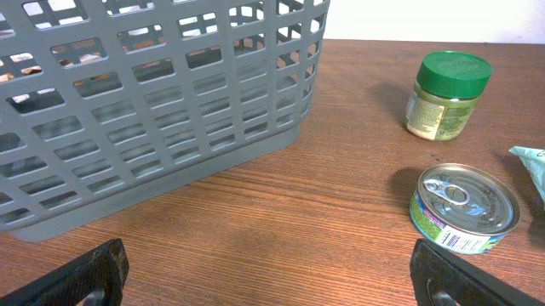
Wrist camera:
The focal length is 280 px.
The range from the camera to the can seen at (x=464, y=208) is 22.7 centimeters.
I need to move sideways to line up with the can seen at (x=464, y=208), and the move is 16.1 centimeters to the right.
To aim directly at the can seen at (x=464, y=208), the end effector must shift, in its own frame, down.
